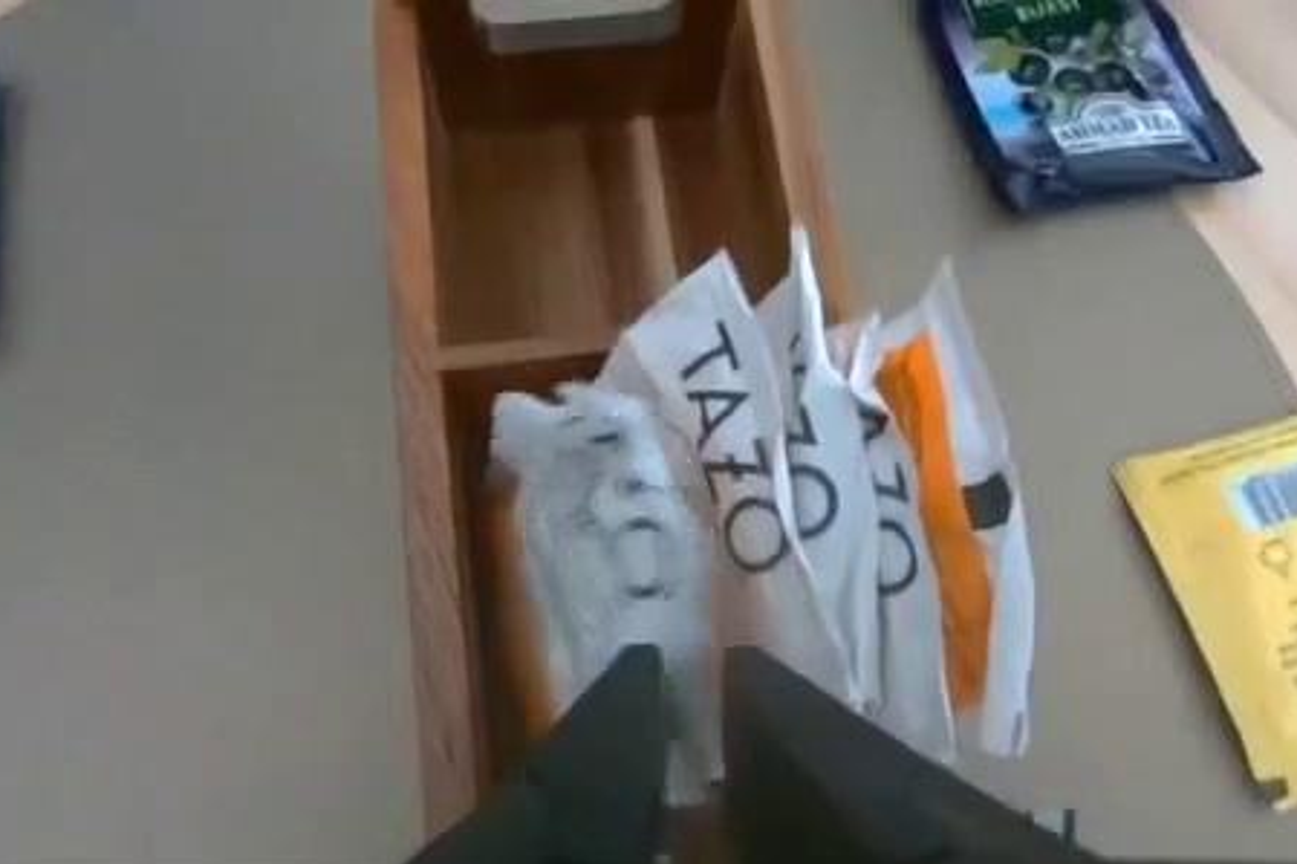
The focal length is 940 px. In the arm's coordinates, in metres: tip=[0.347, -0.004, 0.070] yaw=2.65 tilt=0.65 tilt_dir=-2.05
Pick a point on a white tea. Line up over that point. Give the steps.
White tea: pixel (778, 492)
Spot straight below the gripper: (670, 734)
Offset right in the picture: about 0.010 m
Offset up in the picture: about 0.025 m
Picture right, in the arm's axes = (cos(yaw), sin(yaw)) = (cos(2.65), sin(2.65)) = (-0.882, 0.472)
Picture up, in the arm's axes = (-sin(yaw), cos(yaw)) = (-0.472, -0.882)
Move = offset right * picture right + offset up * picture up = 0.010 * (-0.882, 0.472) + 0.025 * (-0.472, -0.882) = (-0.021, -0.017) m
New position = tip + move = (0.347, -0.004) + (-0.021, -0.017) = (0.326, -0.021) m
Length of the move = sqrt((-0.021)^2 + (-0.017)^2) = 0.027 m
Already lined up (within 0.02 m)? 0.027 >= 0.02, so no
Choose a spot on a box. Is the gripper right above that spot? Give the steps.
Box: pixel (423, 434)
Spot straight below the gripper: (670, 734)
Offset right in the picture: about -0.042 m
Offset up in the picture: about 0.044 m
Picture right, in the arm's axes = (cos(yaw), sin(yaw)) = (cos(2.65), sin(2.65)) = (-0.882, 0.472)
Picture up, in the arm's axes = (-sin(yaw), cos(yaw)) = (-0.472, -0.882)
Move = offset right * picture right + offset up * picture up = -0.042 * (-0.882, 0.472) + 0.044 * (-0.472, -0.882) = (0.016, -0.059) m
New position = tip + move = (0.347, -0.004) + (0.016, -0.059) = (0.363, -0.063) m
Length of the move = sqrt(0.016^2 + (-0.059)^2) = 0.061 m
Lined up (within 0.02 m)? 0.061 >= 0.02, so no
